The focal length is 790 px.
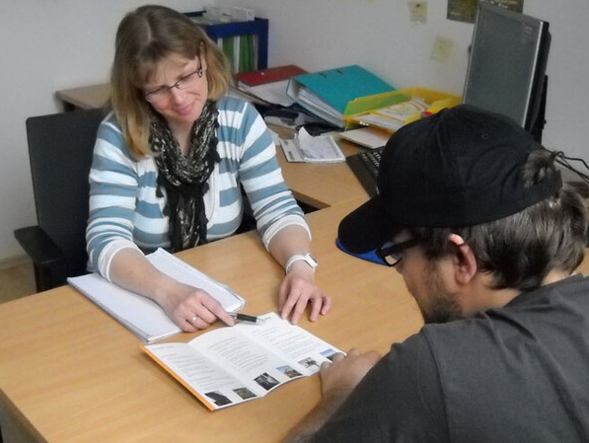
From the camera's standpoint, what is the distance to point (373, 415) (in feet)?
3.04

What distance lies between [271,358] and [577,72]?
1393mm

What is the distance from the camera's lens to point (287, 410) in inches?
50.5

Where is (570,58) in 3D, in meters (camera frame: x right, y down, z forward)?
(0.79, -0.47, 2.29)

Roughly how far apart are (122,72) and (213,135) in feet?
0.86

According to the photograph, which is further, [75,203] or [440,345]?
[75,203]

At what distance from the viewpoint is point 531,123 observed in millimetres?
1965

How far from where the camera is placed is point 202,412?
127cm

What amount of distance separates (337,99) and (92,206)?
3.78ft

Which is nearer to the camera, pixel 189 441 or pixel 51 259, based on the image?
pixel 189 441

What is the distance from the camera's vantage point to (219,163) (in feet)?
6.39

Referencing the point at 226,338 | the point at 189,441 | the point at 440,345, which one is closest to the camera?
the point at 440,345

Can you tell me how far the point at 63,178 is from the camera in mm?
2004

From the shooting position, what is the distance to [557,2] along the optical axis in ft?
7.49

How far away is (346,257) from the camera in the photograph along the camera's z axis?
1817 mm

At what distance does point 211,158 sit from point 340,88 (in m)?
0.96

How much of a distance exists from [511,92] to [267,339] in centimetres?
100

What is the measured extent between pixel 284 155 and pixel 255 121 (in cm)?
53

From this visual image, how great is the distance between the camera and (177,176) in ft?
6.13

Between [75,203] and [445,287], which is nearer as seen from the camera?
[445,287]

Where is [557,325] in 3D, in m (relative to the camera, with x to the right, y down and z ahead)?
(0.30, 0.12, 0.93)

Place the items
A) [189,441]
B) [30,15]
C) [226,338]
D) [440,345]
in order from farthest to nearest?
[30,15] → [226,338] → [189,441] → [440,345]

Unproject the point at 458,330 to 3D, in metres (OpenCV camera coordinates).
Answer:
(0.19, 0.13, 0.93)
